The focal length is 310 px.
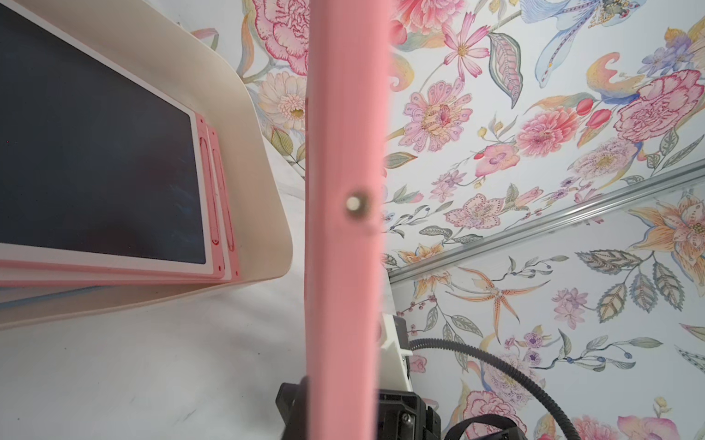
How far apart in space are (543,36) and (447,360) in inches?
28.77

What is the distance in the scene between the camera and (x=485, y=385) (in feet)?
2.679

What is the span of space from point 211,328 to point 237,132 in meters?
0.219

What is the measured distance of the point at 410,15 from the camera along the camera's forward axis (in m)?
0.480

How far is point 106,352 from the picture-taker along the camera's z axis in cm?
20.6

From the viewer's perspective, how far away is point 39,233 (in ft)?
0.568

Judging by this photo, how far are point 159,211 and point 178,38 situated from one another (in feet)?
0.584

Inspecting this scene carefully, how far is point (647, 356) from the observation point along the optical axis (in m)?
0.719

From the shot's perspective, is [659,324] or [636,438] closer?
[636,438]

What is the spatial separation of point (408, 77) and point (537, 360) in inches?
27.50

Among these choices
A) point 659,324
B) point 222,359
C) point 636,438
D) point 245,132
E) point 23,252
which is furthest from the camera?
point 659,324

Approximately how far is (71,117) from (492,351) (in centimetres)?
94.1

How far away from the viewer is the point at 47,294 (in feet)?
0.591

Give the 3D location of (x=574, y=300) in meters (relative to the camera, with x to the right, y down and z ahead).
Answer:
(0.547, 0.187, 0.828)

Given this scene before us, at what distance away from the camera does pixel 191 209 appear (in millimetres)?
291

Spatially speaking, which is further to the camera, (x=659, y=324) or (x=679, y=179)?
(x=679, y=179)

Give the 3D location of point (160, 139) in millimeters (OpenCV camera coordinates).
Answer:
(-187, -73, 285)

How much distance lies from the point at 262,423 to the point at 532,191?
80.6 centimetres

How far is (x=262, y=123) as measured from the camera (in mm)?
577

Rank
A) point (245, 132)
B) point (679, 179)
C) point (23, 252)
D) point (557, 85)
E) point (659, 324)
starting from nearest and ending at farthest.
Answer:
point (23, 252) < point (245, 132) < point (557, 85) < point (659, 324) < point (679, 179)

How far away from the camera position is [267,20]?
17.74 inches

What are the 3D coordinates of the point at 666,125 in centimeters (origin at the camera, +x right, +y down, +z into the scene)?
(66.9, -19.0, 73.2)

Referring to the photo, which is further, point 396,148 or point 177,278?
point 396,148
